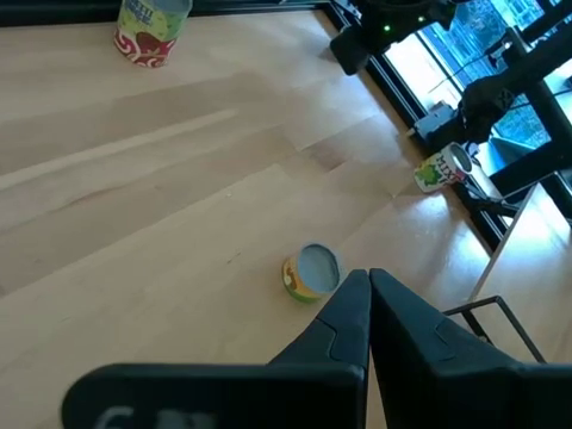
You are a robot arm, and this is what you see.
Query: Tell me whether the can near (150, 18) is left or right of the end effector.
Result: left
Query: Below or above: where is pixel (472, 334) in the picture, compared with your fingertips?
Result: below
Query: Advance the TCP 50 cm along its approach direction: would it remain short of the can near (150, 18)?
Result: no
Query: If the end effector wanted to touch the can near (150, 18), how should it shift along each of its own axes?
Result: left 19.9 cm; up 11.7 cm; forward 35.5 cm
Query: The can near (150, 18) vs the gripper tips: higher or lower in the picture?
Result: higher
